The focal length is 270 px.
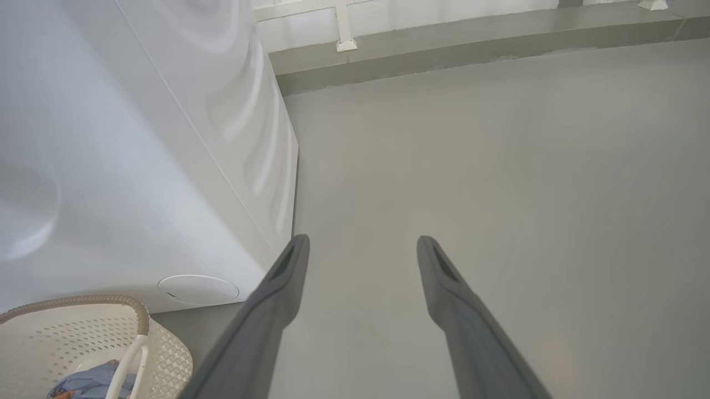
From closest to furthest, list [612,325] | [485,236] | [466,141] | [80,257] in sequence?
1. [80,257]
2. [612,325]
3. [485,236]
4. [466,141]

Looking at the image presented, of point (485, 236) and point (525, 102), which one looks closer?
point (485, 236)

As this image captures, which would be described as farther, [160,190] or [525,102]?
[525,102]

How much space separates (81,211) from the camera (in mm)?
249

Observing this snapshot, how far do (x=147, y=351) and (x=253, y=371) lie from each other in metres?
0.34

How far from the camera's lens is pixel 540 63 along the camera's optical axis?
0.83 m

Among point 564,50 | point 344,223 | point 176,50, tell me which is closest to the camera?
point 176,50

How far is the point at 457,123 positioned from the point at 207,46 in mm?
583

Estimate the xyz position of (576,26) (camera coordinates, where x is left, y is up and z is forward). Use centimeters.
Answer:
(-70.3, 55.1, 80.6)

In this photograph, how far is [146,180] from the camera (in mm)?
229

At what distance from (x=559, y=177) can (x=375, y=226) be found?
0.38 metres

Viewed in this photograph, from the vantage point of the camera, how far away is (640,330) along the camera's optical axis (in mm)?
334

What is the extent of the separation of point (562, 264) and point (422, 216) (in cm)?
22.8

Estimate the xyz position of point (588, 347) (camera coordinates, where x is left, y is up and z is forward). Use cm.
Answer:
(-30.3, -18.6, 33.5)

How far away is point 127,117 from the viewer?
0.19 meters

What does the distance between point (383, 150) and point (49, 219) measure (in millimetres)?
569

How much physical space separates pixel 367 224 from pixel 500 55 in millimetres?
752

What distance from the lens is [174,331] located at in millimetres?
431

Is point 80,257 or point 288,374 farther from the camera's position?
point 288,374

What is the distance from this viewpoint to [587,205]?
1.555 feet

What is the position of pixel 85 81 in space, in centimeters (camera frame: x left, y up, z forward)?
(16.8, 7.7, 16.4)

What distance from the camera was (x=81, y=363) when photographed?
413 millimetres

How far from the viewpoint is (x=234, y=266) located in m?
0.34
